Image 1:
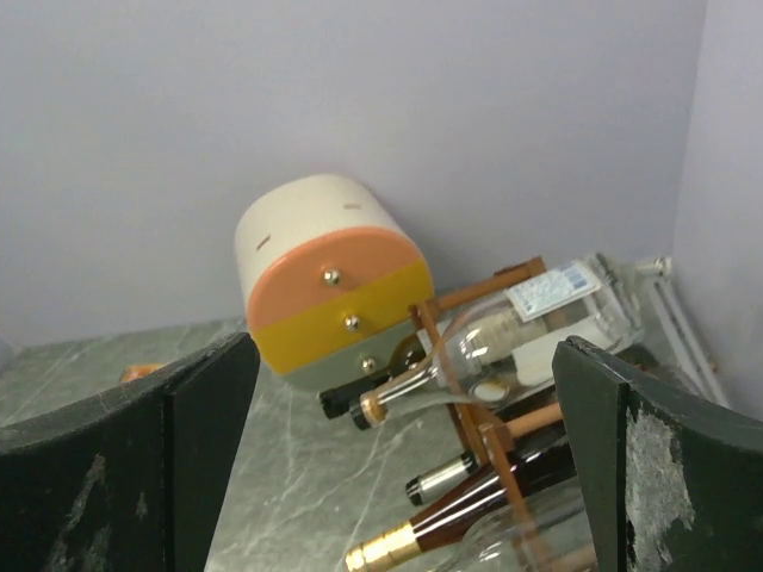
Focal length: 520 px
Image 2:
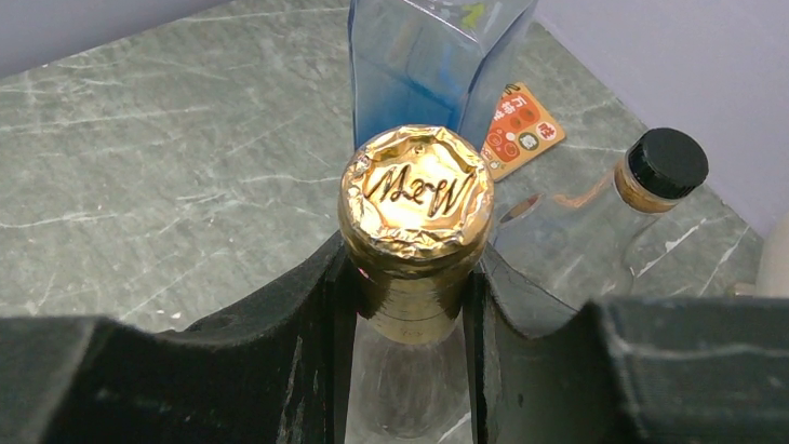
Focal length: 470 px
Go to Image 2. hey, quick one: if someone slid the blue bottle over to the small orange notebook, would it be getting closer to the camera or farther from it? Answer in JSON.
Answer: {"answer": "farther"}
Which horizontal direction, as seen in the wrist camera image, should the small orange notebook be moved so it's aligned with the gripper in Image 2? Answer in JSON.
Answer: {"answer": "left"}
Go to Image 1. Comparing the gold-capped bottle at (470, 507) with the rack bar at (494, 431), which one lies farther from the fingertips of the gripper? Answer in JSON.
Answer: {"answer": "gold-capped bottle"}
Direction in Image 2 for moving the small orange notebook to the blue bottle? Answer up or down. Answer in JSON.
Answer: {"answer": "up"}
